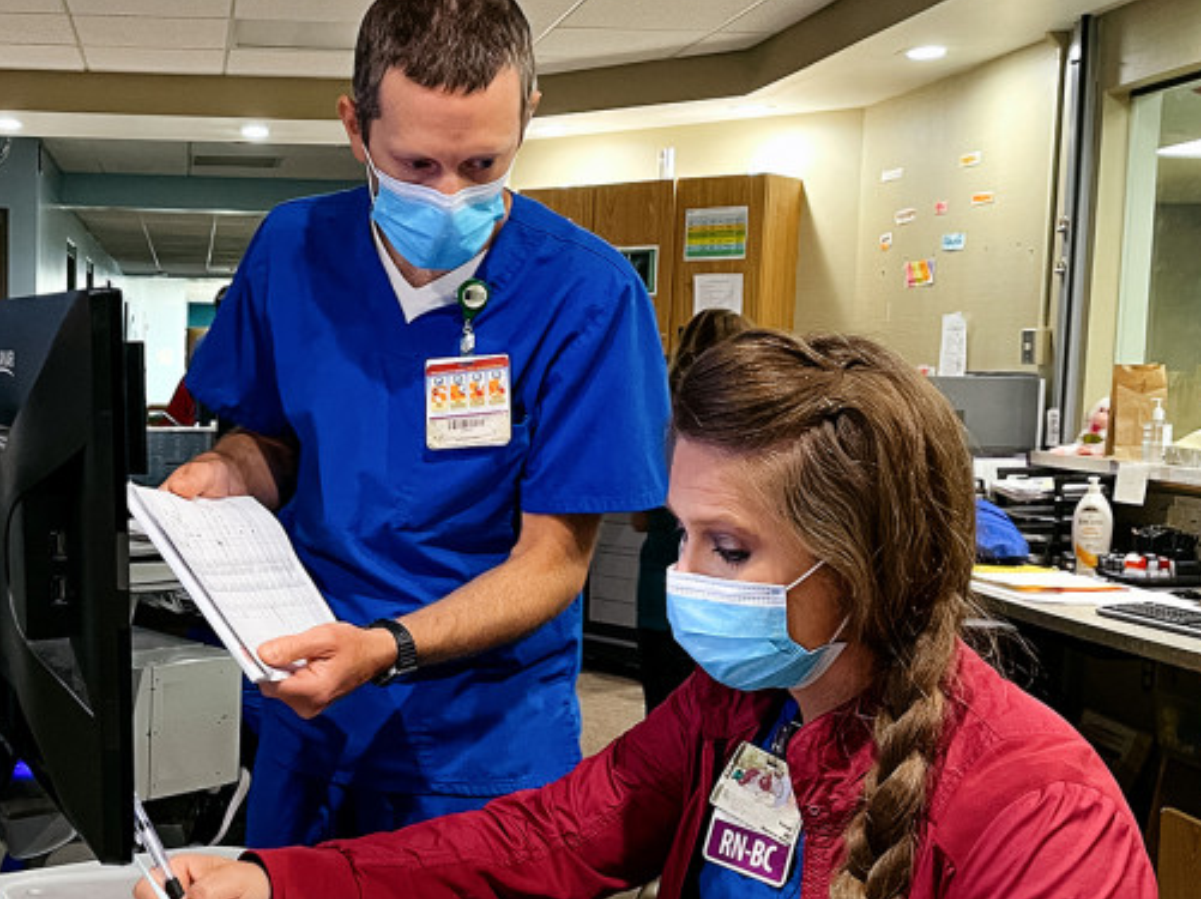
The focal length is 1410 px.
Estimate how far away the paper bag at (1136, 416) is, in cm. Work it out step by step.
Edges: (1141, 363), (1133, 460)
Physical size ≈ 27.9 cm
Apparent size = √((1141 - 1133)² + (460 - 363)²) = 97 px
Depth = focal length · physical size / apparent size = 1410 · 27.9 / 97 = 405.6 cm
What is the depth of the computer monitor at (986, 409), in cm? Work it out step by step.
Edges: (930, 379), (1044, 380)
Physical size ≈ 38.5 cm
Apparent size = √((1044 - 930)² + (380 - 379)²) = 114 px
Depth = focal length · physical size / apparent size = 1410 · 38.5 / 114 = 476.2 cm
